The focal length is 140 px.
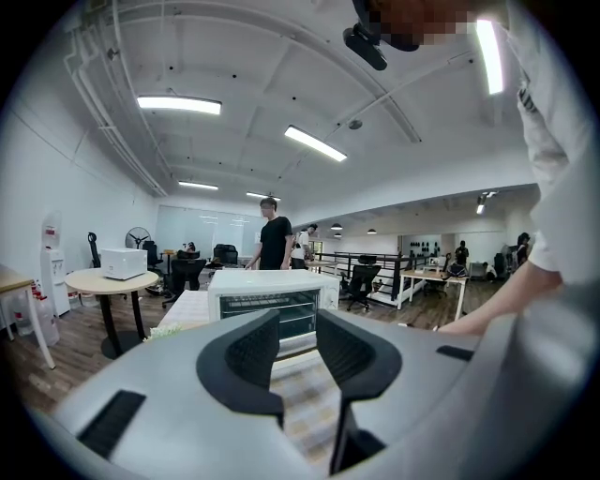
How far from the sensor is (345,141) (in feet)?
8.872

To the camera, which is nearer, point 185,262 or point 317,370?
point 317,370

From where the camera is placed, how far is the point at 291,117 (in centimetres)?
232.0

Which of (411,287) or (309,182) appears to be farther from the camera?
(309,182)

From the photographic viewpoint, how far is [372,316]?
2.147m

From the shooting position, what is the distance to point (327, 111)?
6.845 feet

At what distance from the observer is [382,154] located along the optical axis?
108.20 inches

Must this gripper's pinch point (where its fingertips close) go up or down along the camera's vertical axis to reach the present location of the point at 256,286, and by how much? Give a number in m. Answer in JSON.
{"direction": "down", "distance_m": 0.069}

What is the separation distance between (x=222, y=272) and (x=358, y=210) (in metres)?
3.576

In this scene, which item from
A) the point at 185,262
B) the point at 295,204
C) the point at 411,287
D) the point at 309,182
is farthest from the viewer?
the point at 295,204

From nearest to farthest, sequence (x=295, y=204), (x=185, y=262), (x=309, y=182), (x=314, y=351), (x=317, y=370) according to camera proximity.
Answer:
(x=317, y=370) < (x=314, y=351) < (x=185, y=262) < (x=309, y=182) < (x=295, y=204)

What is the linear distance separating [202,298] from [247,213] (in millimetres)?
4909

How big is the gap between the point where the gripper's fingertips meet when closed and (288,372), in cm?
41.4

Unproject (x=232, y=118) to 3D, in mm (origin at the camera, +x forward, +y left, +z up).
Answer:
(2270, 1392, 2601)

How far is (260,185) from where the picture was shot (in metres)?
5.390

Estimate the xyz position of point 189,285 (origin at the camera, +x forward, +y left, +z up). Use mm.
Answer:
(1857, 1716, -691)

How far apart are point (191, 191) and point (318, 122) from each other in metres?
4.734

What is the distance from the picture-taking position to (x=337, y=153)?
2.213 meters

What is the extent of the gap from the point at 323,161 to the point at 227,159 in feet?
9.646

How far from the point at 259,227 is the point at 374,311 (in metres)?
4.806

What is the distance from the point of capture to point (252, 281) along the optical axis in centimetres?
41.4

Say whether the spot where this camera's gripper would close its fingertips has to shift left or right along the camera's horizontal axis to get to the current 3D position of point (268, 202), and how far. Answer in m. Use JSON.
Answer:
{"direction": "left", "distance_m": 0.383}

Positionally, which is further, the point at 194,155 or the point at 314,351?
the point at 194,155

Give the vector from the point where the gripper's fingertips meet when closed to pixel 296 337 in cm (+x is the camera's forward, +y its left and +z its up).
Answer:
(35.2, 1.6, -30.1)

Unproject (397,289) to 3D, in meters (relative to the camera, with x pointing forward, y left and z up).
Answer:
(2.511, -2.048, -0.989)

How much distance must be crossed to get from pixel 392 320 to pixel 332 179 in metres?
4.017

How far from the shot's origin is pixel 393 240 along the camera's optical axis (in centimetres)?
432.2
